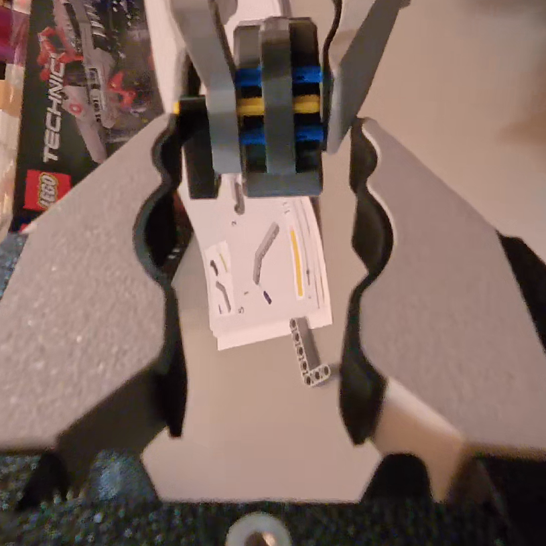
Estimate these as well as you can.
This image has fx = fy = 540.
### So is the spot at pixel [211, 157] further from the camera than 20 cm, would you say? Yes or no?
no

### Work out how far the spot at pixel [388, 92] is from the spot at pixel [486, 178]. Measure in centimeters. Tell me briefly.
Roughly 7.7 cm.

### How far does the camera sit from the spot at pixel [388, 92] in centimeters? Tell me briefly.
Roughly 27.3 cm from the viewpoint.

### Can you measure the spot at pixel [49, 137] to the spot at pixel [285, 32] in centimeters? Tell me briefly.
Somewhere around 30.9 cm.

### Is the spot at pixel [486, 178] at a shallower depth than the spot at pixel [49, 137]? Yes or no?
yes

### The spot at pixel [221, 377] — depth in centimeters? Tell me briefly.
Roughly 39.9 cm from the viewpoint.

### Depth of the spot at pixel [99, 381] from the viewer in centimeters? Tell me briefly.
It's about 7.2 cm away.

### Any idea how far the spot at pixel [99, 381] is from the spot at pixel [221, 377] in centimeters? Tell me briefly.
The distance is about 33.1 cm.

